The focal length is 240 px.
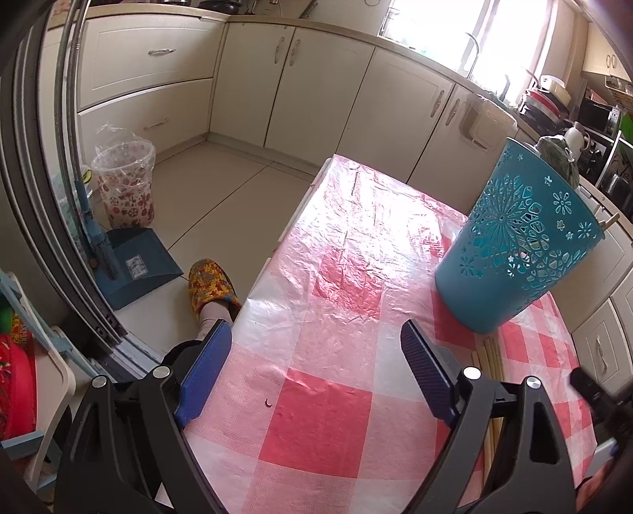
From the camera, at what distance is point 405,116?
2.876ft

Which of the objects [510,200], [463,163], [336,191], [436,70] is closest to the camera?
[510,200]

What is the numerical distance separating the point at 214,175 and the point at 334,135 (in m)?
0.584

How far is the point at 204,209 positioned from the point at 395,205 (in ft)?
2.481

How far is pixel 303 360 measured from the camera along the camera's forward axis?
13.3cm

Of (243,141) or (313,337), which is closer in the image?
(313,337)

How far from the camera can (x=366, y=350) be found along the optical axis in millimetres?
150

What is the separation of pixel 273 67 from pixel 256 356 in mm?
1204

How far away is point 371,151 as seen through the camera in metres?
1.032

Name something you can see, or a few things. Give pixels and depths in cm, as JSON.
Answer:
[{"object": "patterned bin", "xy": [124, 185], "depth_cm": 51.6}, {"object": "red-checked table", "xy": [336, 414], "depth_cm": 11.5}, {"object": "teal perforated basket", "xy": [518, 245], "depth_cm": 13.3}, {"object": "blue dustpan", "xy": [138, 265], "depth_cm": 56.9}]

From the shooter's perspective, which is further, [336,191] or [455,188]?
[455,188]

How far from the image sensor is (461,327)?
192 mm

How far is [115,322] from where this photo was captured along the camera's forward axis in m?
0.411

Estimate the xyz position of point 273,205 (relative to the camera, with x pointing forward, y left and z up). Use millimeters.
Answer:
(976, 167, 210)

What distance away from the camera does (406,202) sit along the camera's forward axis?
32.7 cm

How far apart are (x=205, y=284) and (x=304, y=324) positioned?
1.537 feet

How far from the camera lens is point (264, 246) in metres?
0.812

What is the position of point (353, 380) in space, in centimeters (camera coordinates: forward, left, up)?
(13.3, -2.3, -7.5)
